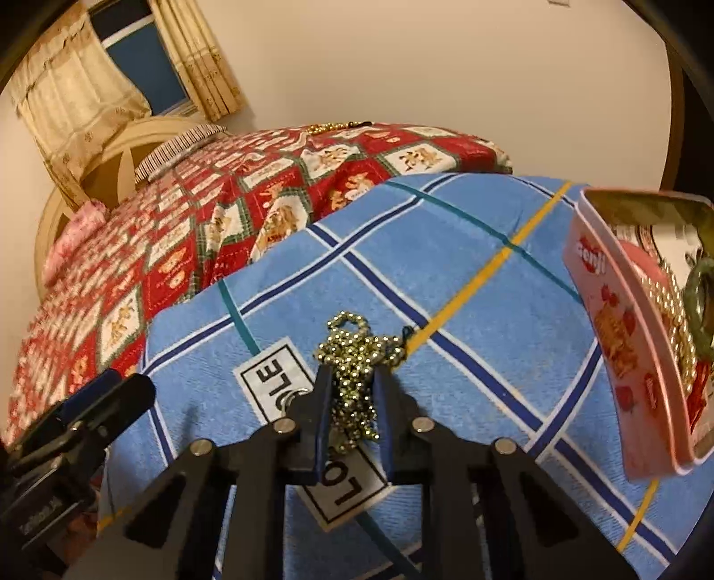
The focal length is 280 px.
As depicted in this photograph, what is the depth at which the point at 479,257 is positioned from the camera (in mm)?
141

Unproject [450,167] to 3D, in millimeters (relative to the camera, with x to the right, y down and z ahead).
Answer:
(114, -153, 263)

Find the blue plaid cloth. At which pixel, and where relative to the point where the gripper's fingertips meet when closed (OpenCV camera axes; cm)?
(469,285), offset (6.3, -4.7, 0.5)

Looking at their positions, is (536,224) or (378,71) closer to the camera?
(536,224)

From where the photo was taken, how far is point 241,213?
270 mm

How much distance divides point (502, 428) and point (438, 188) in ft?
0.538

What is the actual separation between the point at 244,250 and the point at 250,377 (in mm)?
146

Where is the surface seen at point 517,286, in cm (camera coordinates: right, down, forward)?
(9.0, -1.0, 12.5)

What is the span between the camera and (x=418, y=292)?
14.2cm

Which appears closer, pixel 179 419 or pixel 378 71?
pixel 179 419

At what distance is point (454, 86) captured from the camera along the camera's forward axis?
33.58 inches

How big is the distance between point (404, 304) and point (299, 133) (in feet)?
1.866

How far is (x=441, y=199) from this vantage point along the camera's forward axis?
0.573 feet

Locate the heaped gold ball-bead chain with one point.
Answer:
(357, 357)

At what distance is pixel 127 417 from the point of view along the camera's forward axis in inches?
3.21

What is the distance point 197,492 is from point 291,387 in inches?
3.29

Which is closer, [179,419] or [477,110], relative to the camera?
[179,419]

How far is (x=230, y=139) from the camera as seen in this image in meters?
1.003

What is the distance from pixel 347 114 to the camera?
144.1 centimetres
